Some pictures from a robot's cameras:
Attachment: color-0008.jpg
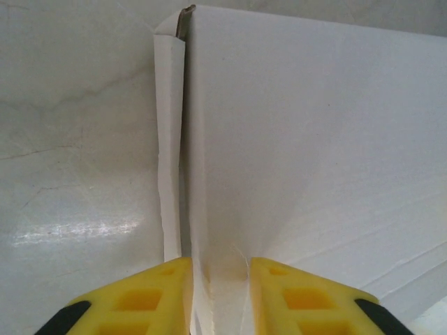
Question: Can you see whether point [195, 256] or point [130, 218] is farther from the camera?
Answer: Point [130, 218].

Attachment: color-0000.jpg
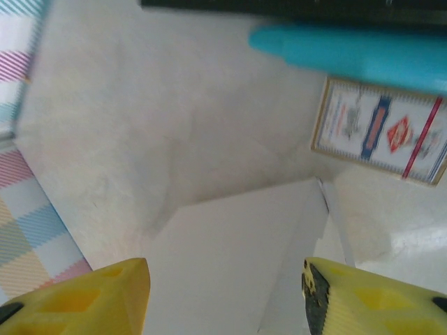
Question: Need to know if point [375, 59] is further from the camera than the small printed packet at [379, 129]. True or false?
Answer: False.

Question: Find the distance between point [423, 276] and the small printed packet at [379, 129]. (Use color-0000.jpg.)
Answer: 13.6 centimetres.

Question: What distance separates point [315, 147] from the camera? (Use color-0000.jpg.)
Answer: 22.3 centimetres.

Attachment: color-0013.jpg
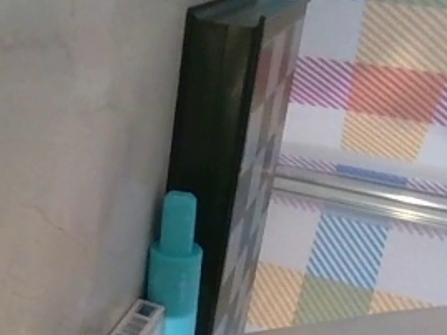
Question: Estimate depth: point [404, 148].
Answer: 81.8 centimetres.

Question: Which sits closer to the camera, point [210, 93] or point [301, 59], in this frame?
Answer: Point [210, 93].

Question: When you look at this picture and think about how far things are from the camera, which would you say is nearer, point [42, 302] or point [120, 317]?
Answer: Point [42, 302].

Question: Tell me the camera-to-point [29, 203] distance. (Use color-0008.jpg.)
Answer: 10.1 centimetres.

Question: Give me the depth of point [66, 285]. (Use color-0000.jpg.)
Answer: 7.1 centimetres.

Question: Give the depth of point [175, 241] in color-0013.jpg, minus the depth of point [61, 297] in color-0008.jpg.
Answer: 26.7 centimetres.

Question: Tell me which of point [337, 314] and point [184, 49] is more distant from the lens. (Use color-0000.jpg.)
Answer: Point [184, 49].

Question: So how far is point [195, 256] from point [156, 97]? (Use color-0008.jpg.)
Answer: 6.1 centimetres.

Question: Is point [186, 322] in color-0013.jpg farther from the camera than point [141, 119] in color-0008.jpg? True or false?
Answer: True.

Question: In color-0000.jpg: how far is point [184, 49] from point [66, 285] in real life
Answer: 26.4 centimetres.

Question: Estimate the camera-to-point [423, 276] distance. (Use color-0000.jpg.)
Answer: 22.7 centimetres.

